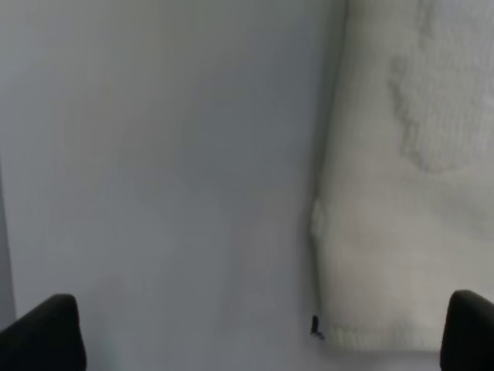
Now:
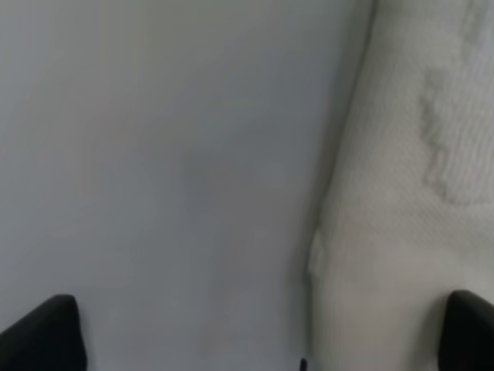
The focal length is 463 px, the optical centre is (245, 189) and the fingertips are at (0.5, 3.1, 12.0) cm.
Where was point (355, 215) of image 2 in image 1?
[346, 184]
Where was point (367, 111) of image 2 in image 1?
[349, 94]
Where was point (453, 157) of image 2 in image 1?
[423, 130]
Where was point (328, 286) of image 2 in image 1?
[329, 247]
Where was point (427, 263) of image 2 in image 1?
[412, 225]
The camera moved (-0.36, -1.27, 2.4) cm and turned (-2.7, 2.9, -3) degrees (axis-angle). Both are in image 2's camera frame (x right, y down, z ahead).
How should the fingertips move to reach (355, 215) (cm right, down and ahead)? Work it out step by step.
Same point in image 1: (346, 184)
Lens distortion: small
Without the rotation = (346, 184) rotated by (2.7, -2.9, 3) degrees = (323, 167)
Shift in y = 167 - 215 = -48 px
Pixels from centre = 167 - 189 = -22 px
Depth = (focal length * move down - pixels from centre * move ahead) / shift = (463 * (-1.27) - (-22) * 2.4) / (-48) = (-588.01 - (-52.8)) / (-48) = -535.21 / (-48) = 11.2 cm
Right of the camera = (x - centre x) * depth / focal length = (355 - 245) * 11.2 / 463 = 2.7 cm
Down from the camera = (y - centre y) * depth / focal length = (215 - 189) * 11.2 / 463 = 0.6 cm
From the fingertips = (right, down, depth) - fingertips = (2.7, 0.6, 11.2) - (0.5, 3.1, 12.0) = (2.2, -2.5, -0.8) cm
Is that point where the fingertips would close? no
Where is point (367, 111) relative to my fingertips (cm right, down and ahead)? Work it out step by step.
Same point in image 1: (349, 94)
Lens distortion: small
Without the rotation = (349, 94) rotated by (2.7, -2.9, 3) degrees = (331, 77)
Shift in x = 331 - 367 = -36 px
Pixels from centre = 331 - 245 = 86 px
Depth = (focal length * move right - pixels from centre * move ahead) / shift = (463 * (-0.36) - 86 * 2.4) / (-36) = (-166.68 - 206.4) / (-36) = -373.08 / (-36) = 10.4 cm
Right of the camera = (x - centre x) * depth / focal length = (367 - 245) * 10.4 / 463 = 2.7 cm
Down from the camera = (y - centre y) * depth / focal length = (111 - 189) * 10.4 / 463 = -1.8 cm
From the fingertips = (right, down, depth) - fingertips = (2.7, -1.8, 10.4) - (0.5, 3.1, 12.0) = (2.2, -4.9, -1.6) cm
Is that point where the fingertips would close? no
